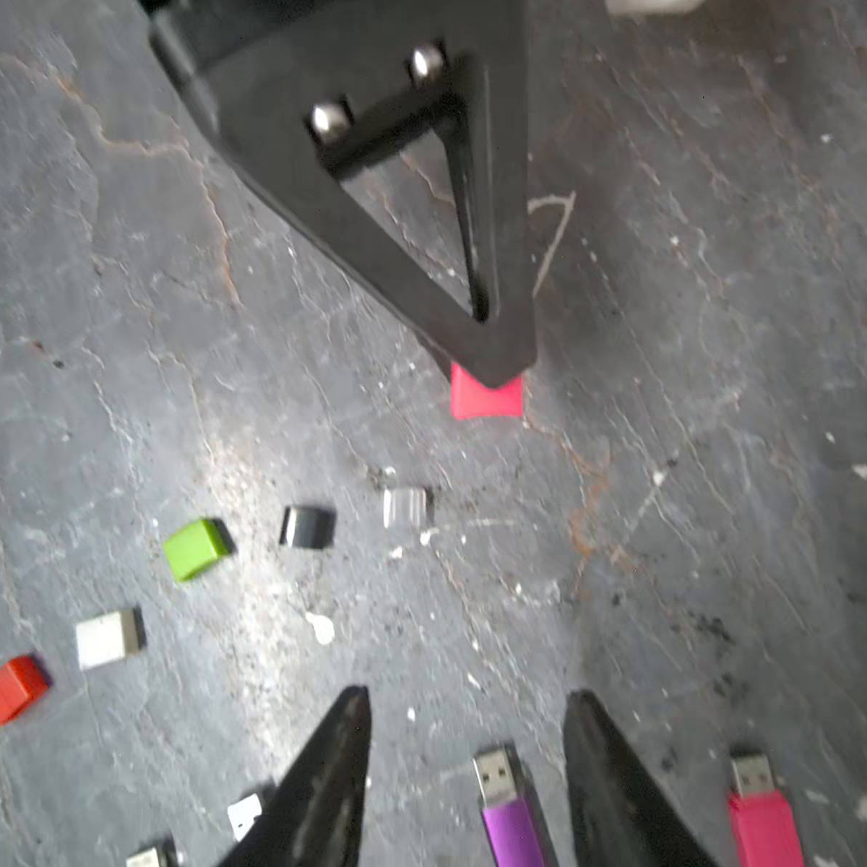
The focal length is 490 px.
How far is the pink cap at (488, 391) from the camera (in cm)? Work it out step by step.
Real span: about 1.9 cm
Edges: (451, 391), (522, 392)
Span in the image = sqrt((522 - 451)^2 + (392 - 391)^2) = 71 px
Depth = focal length * real span / span in the image = 490 * 1.9 / 71 = 13.1 cm
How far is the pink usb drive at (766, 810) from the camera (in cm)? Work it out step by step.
Real span: about 2.1 cm
Edges: (731, 819), (790, 805)
Span in the image = sqrt((790 - 731)^2 + (819 - 805)^2) = 61 px
Depth = focal length * real span / span in the image = 490 * 2.1 / 61 = 16.9 cm
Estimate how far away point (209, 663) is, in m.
0.19
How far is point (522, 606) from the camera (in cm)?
18.7
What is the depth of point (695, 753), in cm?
17.8
